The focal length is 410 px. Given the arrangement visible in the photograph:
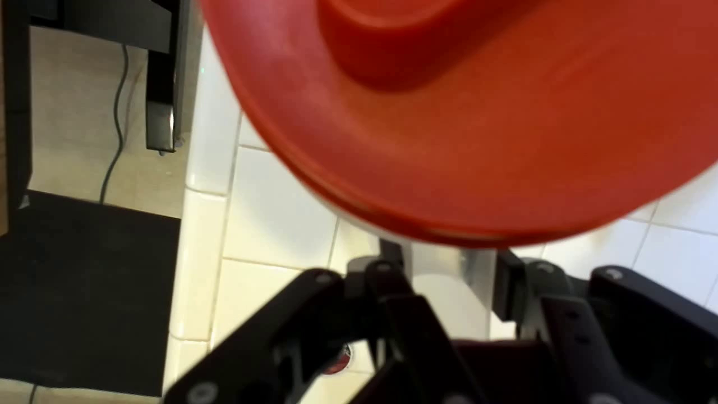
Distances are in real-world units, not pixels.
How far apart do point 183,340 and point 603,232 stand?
0.453 meters

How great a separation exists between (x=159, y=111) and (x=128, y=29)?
0.350m

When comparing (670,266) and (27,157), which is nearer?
(670,266)

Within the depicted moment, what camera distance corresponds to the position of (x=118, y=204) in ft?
4.240

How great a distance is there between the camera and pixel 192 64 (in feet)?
3.923

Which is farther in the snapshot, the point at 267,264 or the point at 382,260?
the point at 267,264

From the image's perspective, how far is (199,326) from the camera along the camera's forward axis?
416mm

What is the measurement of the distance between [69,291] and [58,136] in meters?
0.509

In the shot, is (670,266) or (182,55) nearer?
(670,266)

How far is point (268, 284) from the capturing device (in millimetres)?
412

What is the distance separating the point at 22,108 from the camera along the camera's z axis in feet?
1.709

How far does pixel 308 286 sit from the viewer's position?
0.376 ft

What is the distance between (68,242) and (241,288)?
3.965ft

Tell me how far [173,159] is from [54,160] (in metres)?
0.341

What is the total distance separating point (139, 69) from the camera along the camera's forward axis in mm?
1172

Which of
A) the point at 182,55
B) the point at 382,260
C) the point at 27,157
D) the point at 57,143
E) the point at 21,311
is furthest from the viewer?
the point at 21,311

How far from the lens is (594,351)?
8.3 cm

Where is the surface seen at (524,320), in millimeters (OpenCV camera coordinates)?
(38, 27, 95)

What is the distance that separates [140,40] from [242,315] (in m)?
0.714

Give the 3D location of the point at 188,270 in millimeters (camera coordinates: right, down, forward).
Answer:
(-167, 65, 398)

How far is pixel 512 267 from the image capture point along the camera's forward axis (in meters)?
0.125

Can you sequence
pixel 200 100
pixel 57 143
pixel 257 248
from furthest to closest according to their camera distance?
pixel 57 143, pixel 257 248, pixel 200 100

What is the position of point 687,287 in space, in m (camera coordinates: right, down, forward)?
(0.375, 0.097, 0.472)
